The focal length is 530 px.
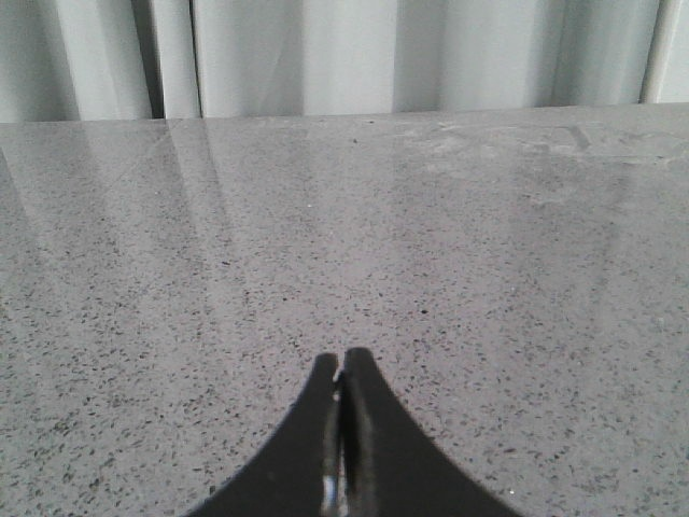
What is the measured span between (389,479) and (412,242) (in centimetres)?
27.7

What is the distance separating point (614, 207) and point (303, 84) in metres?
0.39

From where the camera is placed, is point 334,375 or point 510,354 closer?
point 334,375

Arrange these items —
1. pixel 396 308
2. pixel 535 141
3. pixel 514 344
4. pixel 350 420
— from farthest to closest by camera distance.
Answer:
pixel 535 141 > pixel 396 308 > pixel 514 344 > pixel 350 420

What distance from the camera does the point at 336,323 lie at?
0.27m

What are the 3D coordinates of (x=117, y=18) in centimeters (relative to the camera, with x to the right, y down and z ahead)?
(-24.8, -25.2, 59.4)

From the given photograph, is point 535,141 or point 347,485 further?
point 535,141

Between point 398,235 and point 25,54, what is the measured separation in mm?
543

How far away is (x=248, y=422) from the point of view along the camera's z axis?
0.688 feet

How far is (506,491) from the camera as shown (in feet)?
0.59

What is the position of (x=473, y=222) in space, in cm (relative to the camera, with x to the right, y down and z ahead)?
(9.1, -1.6, 36.5)

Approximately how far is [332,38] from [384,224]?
33.2 centimetres

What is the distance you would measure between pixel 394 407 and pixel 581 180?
1.286 feet

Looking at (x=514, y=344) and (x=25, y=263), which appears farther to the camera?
(x=25, y=263)

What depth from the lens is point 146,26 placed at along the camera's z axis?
0.61m

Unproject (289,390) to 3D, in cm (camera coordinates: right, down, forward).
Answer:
(-2.2, 6.1, 22.5)

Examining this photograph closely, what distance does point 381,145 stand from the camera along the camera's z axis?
1.728ft

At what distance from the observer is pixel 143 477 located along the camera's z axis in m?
0.19

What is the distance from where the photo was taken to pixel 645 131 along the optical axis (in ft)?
1.75

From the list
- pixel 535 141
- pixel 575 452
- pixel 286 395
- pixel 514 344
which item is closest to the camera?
pixel 575 452

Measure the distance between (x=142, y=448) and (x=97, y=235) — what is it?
0.20 meters

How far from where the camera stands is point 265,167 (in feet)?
1.57

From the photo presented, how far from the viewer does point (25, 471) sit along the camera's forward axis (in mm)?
193
